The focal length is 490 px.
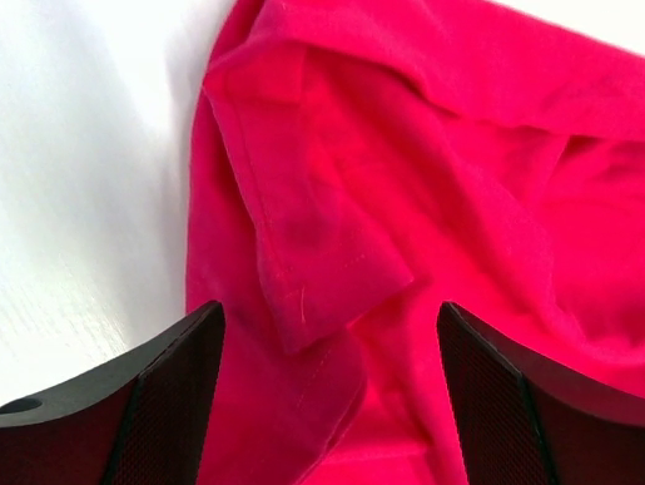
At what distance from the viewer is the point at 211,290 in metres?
0.165

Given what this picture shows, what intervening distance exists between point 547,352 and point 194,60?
18.3 centimetres

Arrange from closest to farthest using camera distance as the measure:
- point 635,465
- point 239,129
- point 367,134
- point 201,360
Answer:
point 635,465 < point 201,360 < point 239,129 < point 367,134

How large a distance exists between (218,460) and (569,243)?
17.5cm

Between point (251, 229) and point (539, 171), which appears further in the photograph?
point (539, 171)

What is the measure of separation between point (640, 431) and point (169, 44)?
163mm

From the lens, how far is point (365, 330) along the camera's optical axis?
0.628 feet

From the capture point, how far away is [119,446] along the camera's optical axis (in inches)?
3.11

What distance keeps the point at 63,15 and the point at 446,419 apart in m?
0.197

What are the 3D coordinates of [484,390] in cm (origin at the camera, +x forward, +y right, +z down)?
(10.5, 3.5, 3.2)

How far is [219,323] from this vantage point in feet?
0.473

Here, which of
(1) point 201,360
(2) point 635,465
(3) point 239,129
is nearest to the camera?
(2) point 635,465

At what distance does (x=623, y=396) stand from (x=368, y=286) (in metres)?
0.087

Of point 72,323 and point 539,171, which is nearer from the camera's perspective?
point 72,323

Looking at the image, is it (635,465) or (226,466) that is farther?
(226,466)

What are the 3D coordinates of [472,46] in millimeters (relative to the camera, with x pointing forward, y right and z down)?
(184, 57, -73)

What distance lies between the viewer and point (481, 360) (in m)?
0.107

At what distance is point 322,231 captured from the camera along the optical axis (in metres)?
0.155

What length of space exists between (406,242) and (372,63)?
0.217 ft

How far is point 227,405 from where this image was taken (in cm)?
16.2

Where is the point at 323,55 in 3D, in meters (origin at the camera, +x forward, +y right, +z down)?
(0.167, 0.001, -0.063)

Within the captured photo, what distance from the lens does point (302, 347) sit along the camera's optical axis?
0.154m

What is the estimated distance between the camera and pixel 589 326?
223 mm
